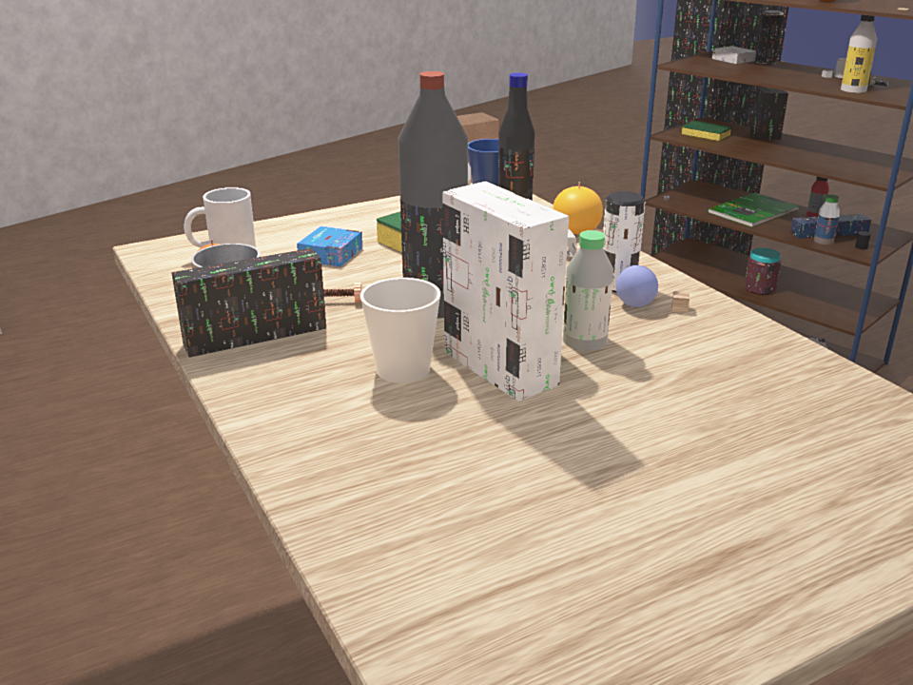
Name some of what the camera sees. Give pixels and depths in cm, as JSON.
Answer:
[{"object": "cup", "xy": [401, 329], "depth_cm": 103.5}]

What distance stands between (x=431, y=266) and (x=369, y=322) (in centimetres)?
17.5

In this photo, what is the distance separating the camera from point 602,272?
1.10 m

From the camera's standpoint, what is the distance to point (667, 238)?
3.12 meters

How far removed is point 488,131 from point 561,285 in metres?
2.58

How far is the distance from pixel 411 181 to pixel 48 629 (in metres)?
1.18

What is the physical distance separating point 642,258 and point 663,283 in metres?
0.10

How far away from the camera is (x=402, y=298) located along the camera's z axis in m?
1.11

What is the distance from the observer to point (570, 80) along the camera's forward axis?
5883 millimetres

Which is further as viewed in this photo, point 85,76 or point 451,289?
point 85,76

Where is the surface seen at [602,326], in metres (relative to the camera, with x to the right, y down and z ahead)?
(0.180, -0.019, 1.138)

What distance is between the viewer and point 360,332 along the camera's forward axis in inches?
47.02

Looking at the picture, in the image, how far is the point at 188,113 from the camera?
158.46 inches

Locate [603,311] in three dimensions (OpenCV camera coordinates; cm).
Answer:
(18.0, -3.8, 112.8)

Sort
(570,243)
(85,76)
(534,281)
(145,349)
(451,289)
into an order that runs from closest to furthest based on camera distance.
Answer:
1. (534,281)
2. (451,289)
3. (570,243)
4. (145,349)
5. (85,76)

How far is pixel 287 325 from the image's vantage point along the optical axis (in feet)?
3.86

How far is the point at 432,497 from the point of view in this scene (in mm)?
889

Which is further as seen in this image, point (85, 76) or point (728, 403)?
point (85, 76)
